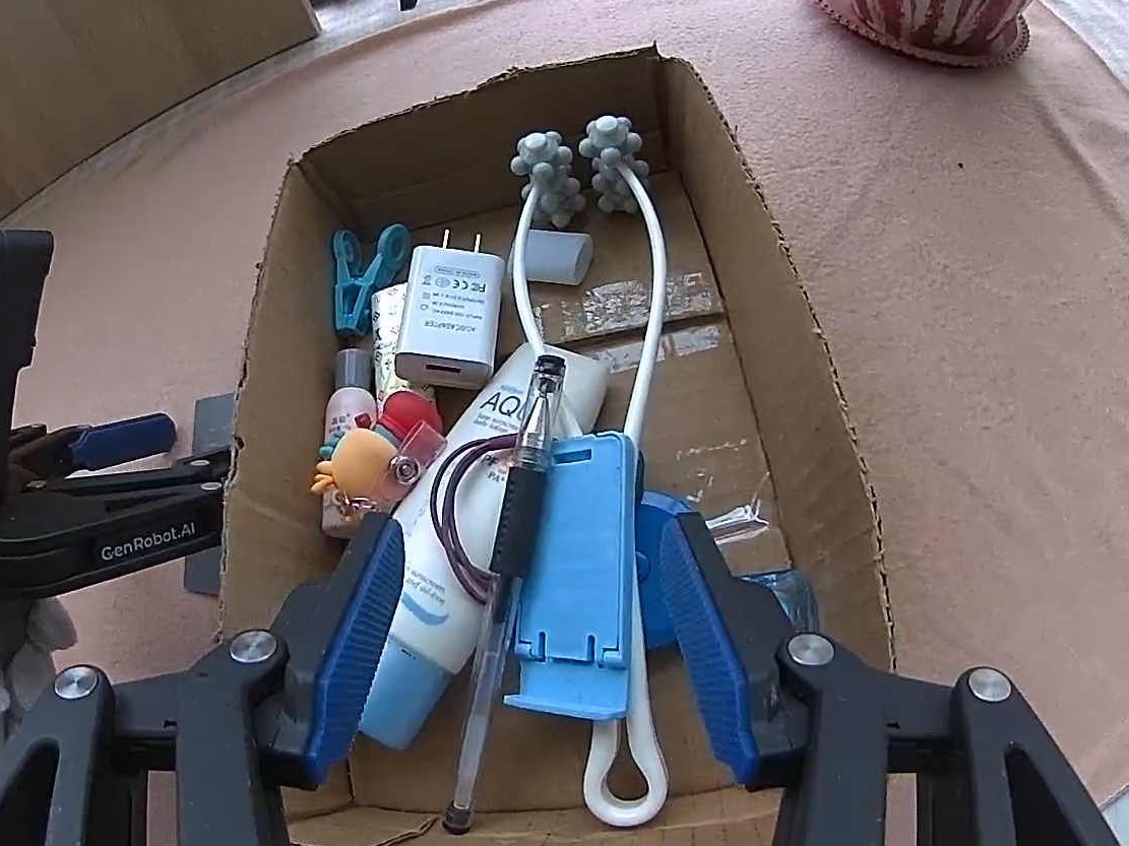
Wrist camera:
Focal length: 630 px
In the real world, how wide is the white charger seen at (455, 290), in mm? 33 mm
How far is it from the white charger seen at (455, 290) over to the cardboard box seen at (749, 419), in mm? 113 mm
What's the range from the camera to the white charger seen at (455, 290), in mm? 223 mm
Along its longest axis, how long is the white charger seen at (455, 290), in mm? 51 mm
